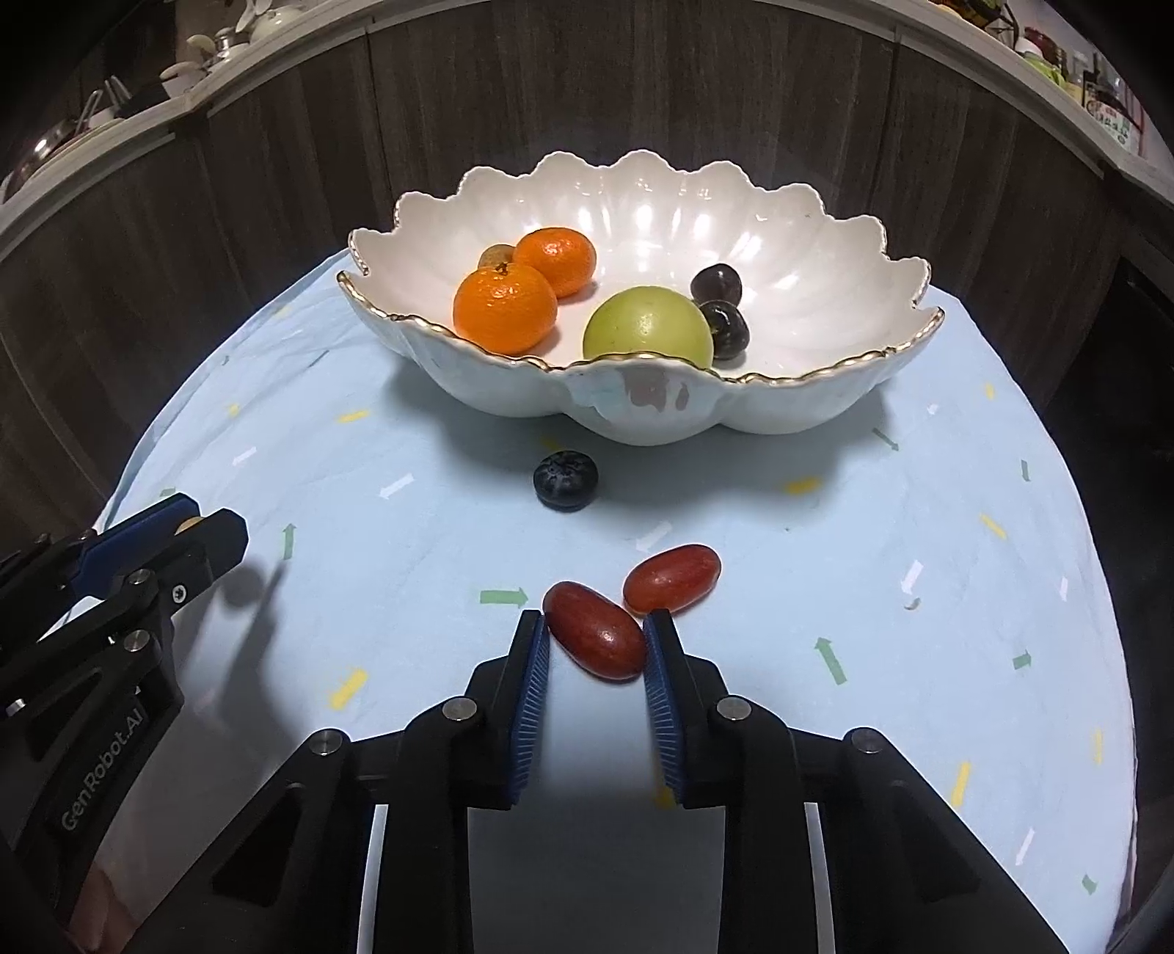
Would shoving the scalloped bowl seen at [833, 316] rightward bring it closer to the middle of the picture? no
Suppose the scalloped bowl seen at [833, 316] gets flicked horizontally so it leaves the picture as soon as possible. Does it go left or right? right
Say the light blue cloth seen at [397, 501] is blown rightward. Does it drift toward the middle or the edge of the image? the middle
